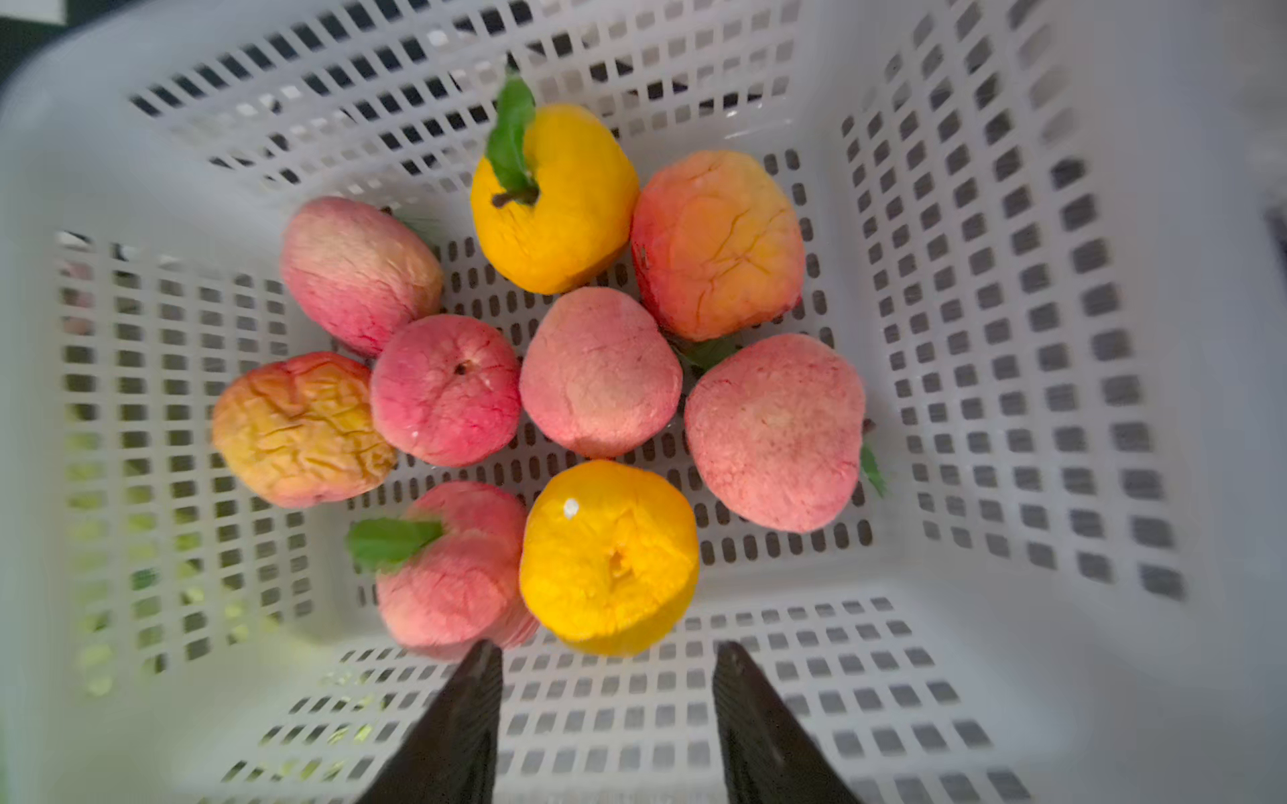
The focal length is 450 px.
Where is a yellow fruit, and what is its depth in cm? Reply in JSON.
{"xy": [610, 540], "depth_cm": 15.0}
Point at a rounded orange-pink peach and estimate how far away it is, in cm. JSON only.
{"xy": [600, 378], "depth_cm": 15.7}
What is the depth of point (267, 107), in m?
0.170
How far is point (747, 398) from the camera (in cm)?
15.6
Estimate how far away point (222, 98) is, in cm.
16.5
